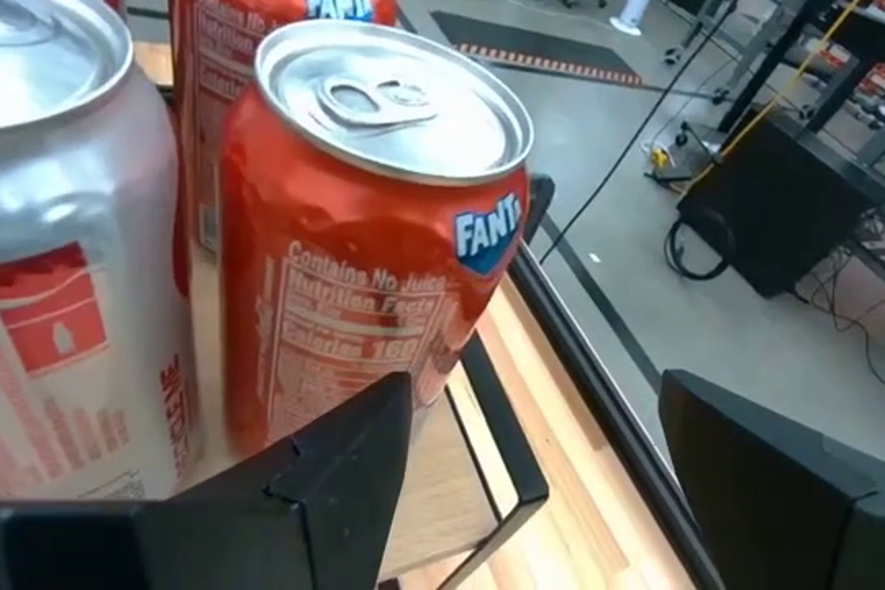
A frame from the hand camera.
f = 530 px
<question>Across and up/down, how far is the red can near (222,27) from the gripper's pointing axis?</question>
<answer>left 81 millimeters and up 74 millimeters</answer>
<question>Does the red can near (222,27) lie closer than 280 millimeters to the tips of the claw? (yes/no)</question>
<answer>yes</answer>
